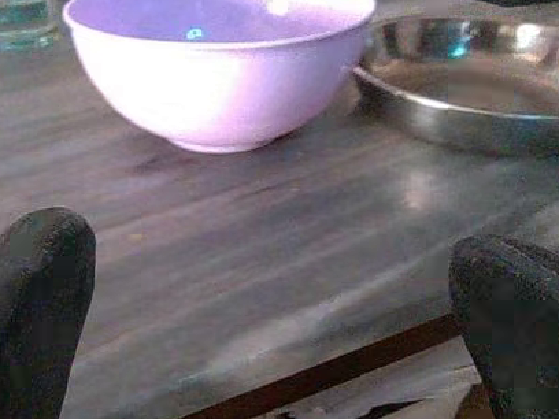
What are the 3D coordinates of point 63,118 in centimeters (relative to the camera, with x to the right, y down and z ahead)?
(-11.7, -5.0, 29.3)

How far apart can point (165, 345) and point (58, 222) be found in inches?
3.38

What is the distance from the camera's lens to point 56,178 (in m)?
0.240

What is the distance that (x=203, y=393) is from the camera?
0.518 feet

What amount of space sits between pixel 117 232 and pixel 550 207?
17.0 cm

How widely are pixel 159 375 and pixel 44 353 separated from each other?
8.6 centimetres

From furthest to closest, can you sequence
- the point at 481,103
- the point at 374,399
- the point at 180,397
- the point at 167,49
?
the point at 374,399
the point at 481,103
the point at 167,49
the point at 180,397

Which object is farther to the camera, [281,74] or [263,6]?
[263,6]

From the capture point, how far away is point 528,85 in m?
0.318

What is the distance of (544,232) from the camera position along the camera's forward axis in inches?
8.42

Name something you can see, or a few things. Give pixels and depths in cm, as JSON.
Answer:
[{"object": "purple bowl", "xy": [218, 48], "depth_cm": 19.6}, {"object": "plate", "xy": [503, 82], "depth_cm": 32.1}]

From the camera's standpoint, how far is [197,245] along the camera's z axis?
0.660 feet

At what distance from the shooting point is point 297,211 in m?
0.221

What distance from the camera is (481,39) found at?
1.119 ft

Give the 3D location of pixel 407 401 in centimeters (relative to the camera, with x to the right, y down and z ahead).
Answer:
(17.1, 25.8, 75.4)

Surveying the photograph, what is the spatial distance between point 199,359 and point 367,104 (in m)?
0.181

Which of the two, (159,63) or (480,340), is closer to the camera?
(480,340)

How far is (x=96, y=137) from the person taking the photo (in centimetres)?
27.4
